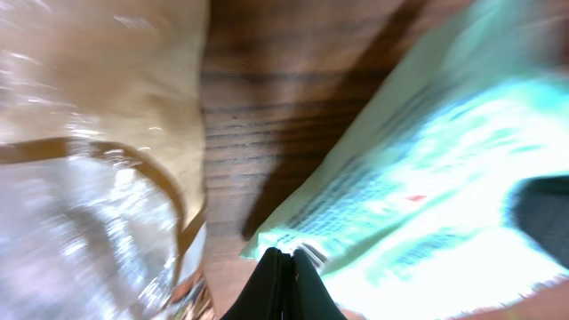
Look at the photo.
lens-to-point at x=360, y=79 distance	9.2 centimeters
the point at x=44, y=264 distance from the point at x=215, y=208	5.9 centimeters
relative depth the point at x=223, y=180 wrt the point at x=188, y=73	3.0 centimeters
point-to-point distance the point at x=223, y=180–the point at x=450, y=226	8.0 centimeters
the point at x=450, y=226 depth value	8.5 centimeters
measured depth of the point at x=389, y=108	6.7 centimeters
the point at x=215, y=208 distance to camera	12.4 centimeters
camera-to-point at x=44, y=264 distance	9.4 centimeters
